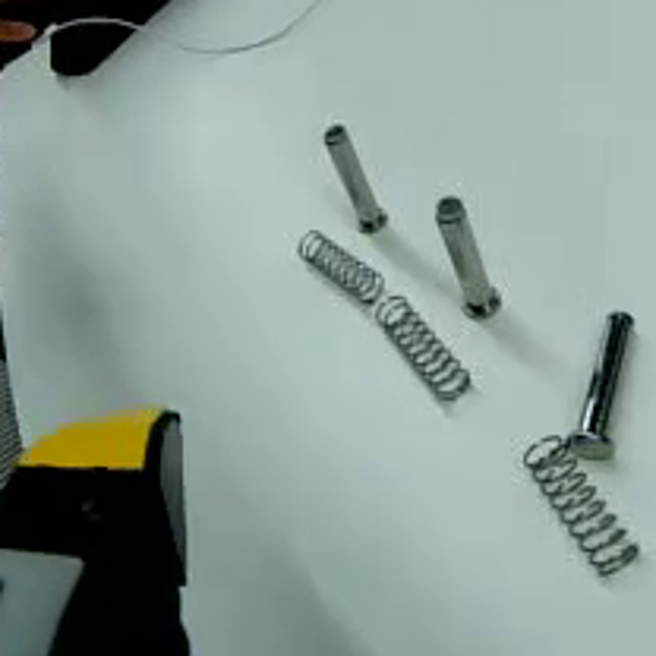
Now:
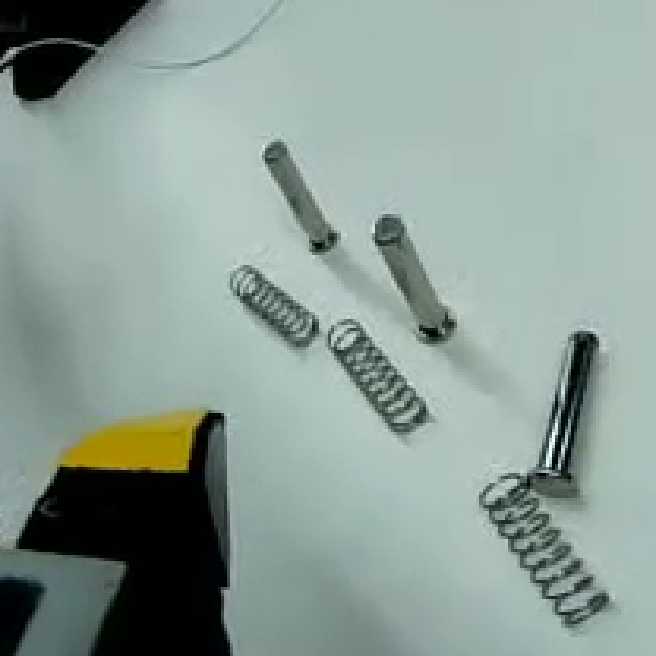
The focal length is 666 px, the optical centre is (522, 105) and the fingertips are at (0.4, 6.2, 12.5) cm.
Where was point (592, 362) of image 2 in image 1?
[628, 341]
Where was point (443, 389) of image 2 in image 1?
[486, 361]
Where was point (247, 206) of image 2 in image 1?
[287, 190]
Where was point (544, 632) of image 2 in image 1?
[579, 579]
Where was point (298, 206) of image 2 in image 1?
[352, 187]
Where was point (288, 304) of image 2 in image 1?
[365, 272]
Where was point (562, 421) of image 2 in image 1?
[601, 392]
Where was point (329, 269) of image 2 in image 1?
[377, 248]
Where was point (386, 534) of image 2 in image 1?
[432, 490]
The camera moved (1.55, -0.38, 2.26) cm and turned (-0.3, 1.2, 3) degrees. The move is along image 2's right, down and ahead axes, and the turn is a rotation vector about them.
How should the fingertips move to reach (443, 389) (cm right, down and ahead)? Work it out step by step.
Match in image 1: (486, 361)
Lens distortion: too large to triangulate
Estimated depth ≈ 22.5 cm
Right of the camera ≈ -2.9 cm
Down from the camera ≈ 10.3 cm
From the fingertips = (right, down, depth) − fingertips = (-2.9, 10.3, 22.5) − (0.4, 6.2, 12.5) = (-3.3, 4.1, 10.0) cm
Between the fingers? no
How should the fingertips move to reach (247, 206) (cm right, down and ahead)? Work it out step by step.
Match in image 1: (287, 190)
Lens distortion: too large to triangulate
Estimated depth ≈ 33.8 cm
Right of the camera ≈ -15.0 cm
Down from the camera ≈ 5.5 cm
From the fingertips = (right, down, depth) − fingertips = (-15.0, 5.5, 33.8) − (0.4, 6.2, 12.5) = (-15.4, -0.7, 21.3) cm
Between the fingers? no
